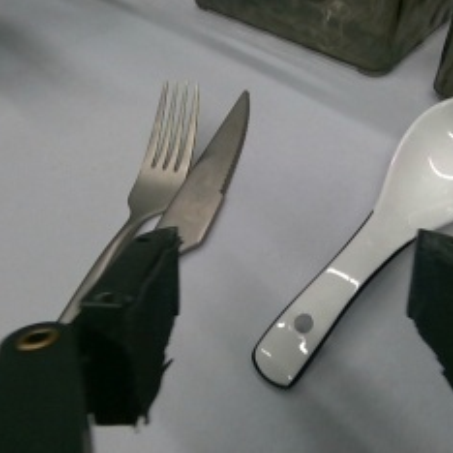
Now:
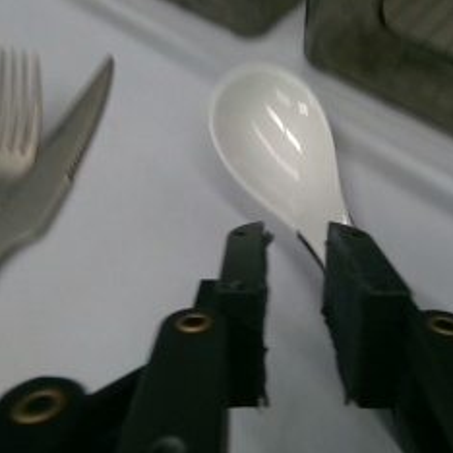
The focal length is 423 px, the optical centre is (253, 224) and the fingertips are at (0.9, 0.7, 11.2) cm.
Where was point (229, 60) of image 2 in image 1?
[358, 94]
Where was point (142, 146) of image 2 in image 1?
[286, 168]
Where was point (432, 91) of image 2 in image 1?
out of view
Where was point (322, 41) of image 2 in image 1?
[452, 77]
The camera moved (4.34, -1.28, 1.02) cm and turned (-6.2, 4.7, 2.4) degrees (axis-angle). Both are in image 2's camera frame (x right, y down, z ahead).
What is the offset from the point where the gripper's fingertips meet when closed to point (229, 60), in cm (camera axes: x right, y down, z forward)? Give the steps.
Match in image 1: (358, 94)
Lens distortion: small
Corrected for the turn = (358, 94) rotated by (6.2, -4.7, -2.4) degrees = (319, 41)
Disparity in x = 319 - 229 = 90 px
Pixels from centre = 319 - 253 = 66 px
Depth = (focal length × move right - pixels from centre × move ahead) / disparity = (423 × 4.34 - 66 × 1.02) / 90 = (1835.82 - 67.32) / 90 = 1768.5 / 90 = 19.6 cm
Right of the camera = (x - centre x) × depth / focal length = (229 - 253) × 19.6 / 423 = -1.1 cm
Down from the camera = (y - centre y) × depth / focal length = (60 - 224) × 19.6 / 423 = -7.6 cm
Offset = (right, down, depth) - fingertips = (-1.1, -7.6, 19.6) - (0.9, 0.7, 11.2) = (-2.0, -8.3, 8.4) cm
Would closing now pinch that exact spot? no
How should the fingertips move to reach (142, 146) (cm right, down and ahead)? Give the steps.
Match in image 1: (286, 168)
Lens distortion: small
Corrected for the turn = (286, 168) rotated by (6.2, -4.7, -2.4) degrees = (248, 120)
Disparity in x = 248 - 142 = 106 px
Pixels from centre = 248 - 253 = -5 px
Depth = (focal length × move right - pixels from centre × move ahead) / disparity = (423 × 4.34 - (-5) × 1.02) / 106 = (1835.82 - (-5.1)) / 106 = 1840.92 / 106 = 17.4 cm
Right of the camera = (x - centre x) × depth / focal length = (142 - 253) × 17.4 / 423 = -4.6 cm
Down from the camera = (y - centre y) × depth / focal length = (146 - 224) × 17.4 / 423 = -3.2 cm
Offset = (right, down, depth) - fingertips = (-4.6, -3.2, 17.4) - (0.9, 0.7, 11.2) = (-5.5, -3.9, 6.2) cm
Would closing now pinch that exact spot? no
